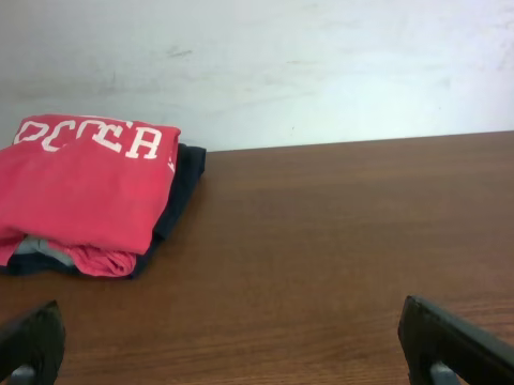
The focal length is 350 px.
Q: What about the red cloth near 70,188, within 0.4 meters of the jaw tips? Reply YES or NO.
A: YES
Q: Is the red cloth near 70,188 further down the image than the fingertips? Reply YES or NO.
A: NO
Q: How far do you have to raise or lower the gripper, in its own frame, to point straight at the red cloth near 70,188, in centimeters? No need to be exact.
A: 8 centimeters down
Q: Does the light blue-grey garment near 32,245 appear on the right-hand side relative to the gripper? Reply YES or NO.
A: NO
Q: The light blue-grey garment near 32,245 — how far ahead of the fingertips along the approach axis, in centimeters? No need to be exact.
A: 21 centimeters
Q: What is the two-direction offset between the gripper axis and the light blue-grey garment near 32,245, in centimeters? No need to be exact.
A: 20 centimeters to the left; 13 centimeters down
